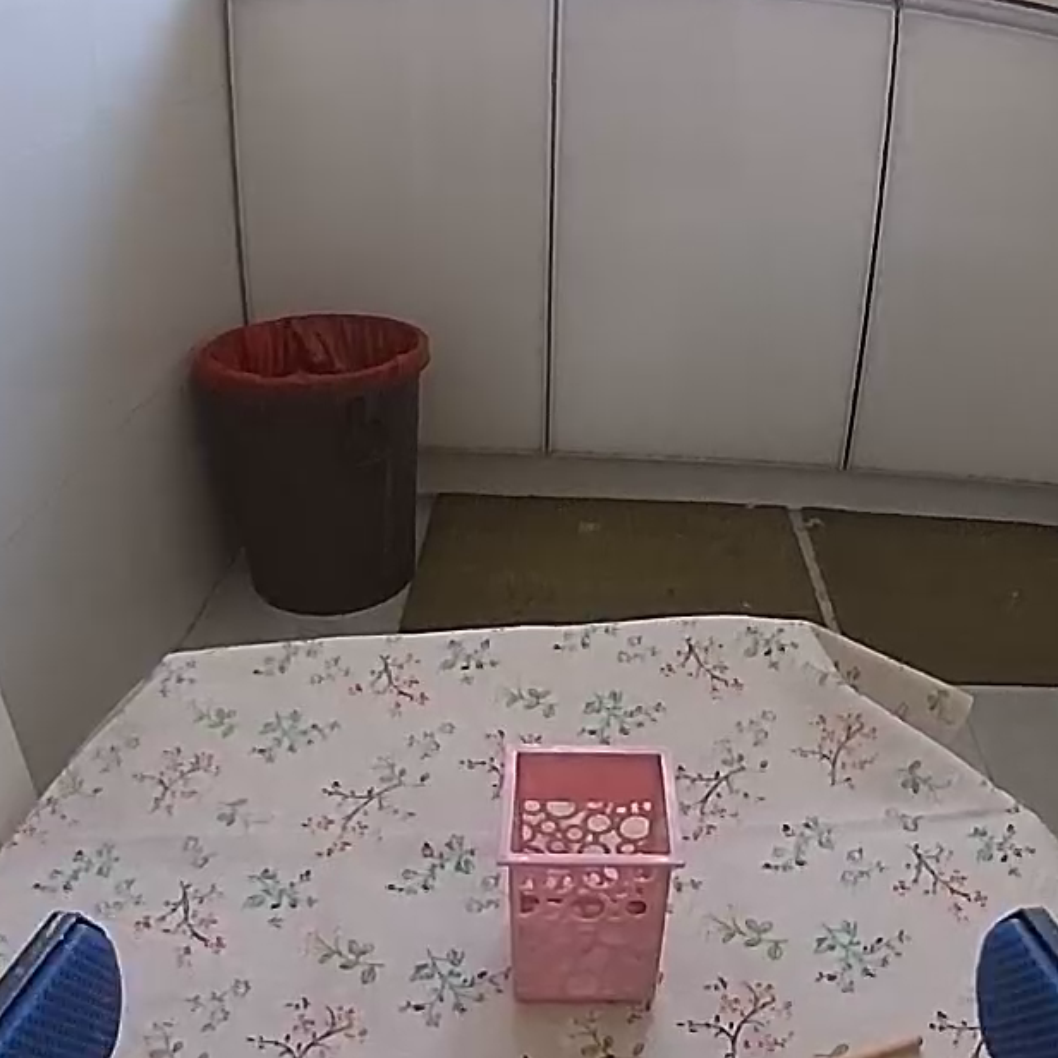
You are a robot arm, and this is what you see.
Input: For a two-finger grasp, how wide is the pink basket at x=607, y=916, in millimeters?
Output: 69 mm
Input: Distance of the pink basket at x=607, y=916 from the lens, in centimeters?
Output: 44.5 cm
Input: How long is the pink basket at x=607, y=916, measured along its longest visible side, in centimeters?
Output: 12.1 cm
